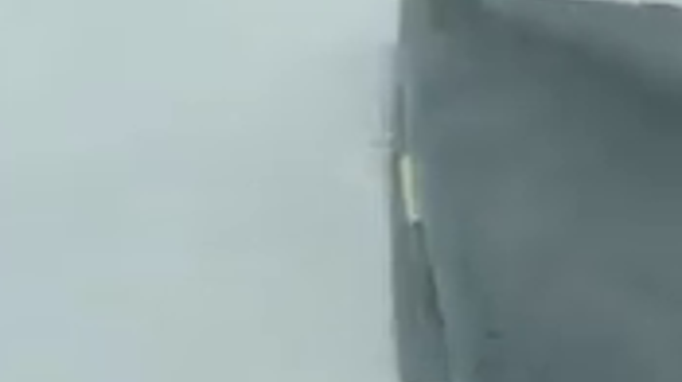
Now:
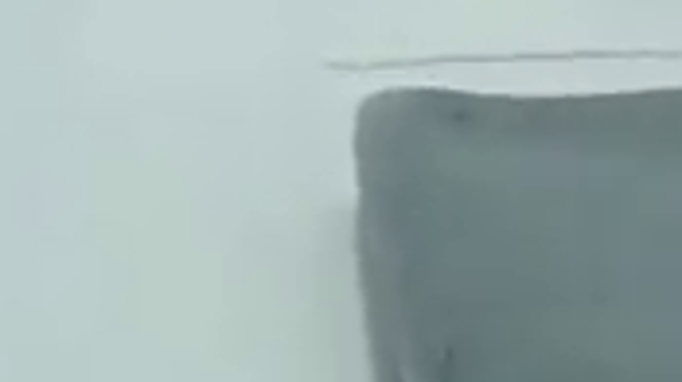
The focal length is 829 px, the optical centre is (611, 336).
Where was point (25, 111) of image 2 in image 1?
out of view
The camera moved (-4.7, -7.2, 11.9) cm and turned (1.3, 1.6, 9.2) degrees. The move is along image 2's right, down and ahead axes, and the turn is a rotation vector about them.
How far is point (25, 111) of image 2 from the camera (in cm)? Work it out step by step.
In image 1: out of view, so can't triangulate
Estimated depth ~ 30.6 cm
